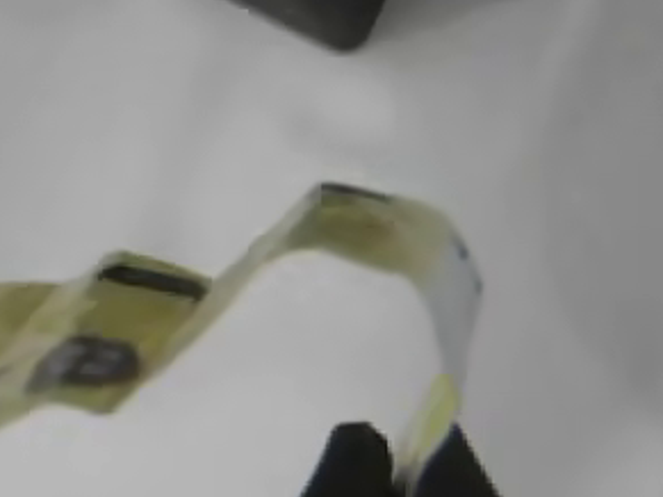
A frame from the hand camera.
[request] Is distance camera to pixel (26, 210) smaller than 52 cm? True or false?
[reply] true
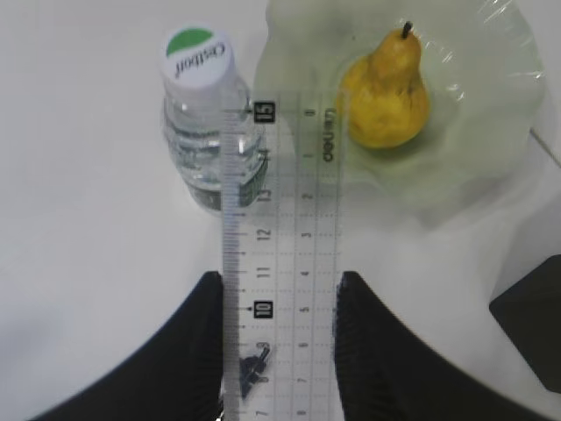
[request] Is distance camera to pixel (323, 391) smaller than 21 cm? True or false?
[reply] true
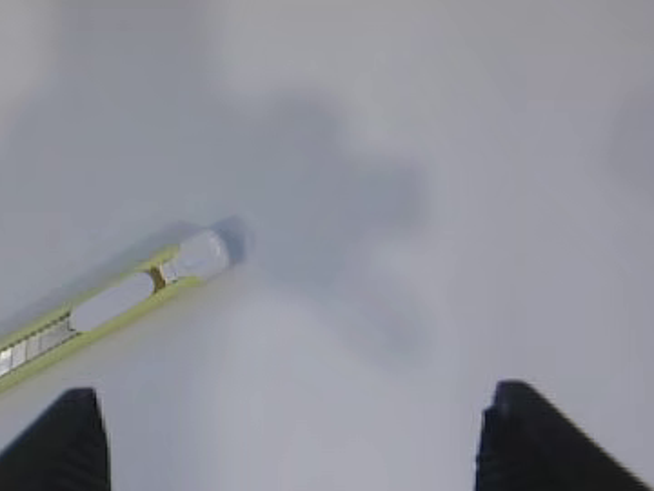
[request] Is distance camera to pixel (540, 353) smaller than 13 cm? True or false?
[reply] false
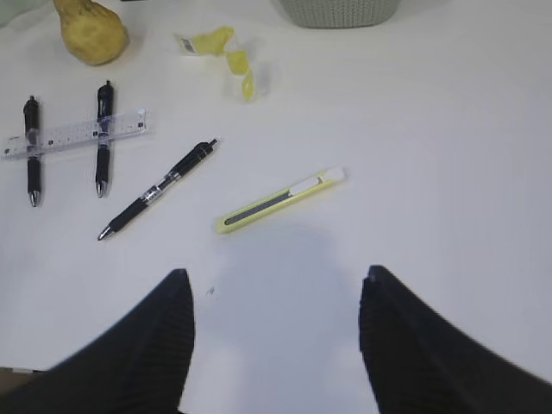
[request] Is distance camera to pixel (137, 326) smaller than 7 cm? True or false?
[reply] false
